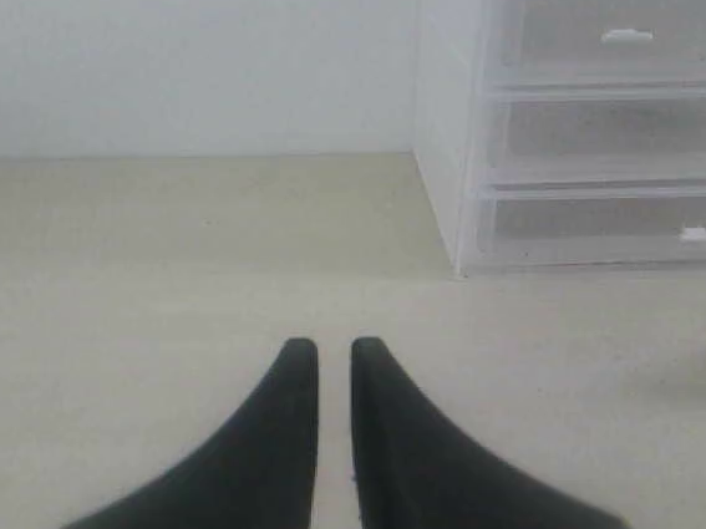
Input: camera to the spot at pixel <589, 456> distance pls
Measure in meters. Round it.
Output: 0.34 meters, roughly.
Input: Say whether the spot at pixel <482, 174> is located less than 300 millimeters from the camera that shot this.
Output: No
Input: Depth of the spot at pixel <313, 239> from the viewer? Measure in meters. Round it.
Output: Its depth is about 0.52 meters.
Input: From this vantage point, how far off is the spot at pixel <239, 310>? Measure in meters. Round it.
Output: Around 0.44 meters.
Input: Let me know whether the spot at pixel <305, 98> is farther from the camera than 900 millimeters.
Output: No
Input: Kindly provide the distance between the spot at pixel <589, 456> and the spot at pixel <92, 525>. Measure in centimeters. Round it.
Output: It comes to 33 centimeters.
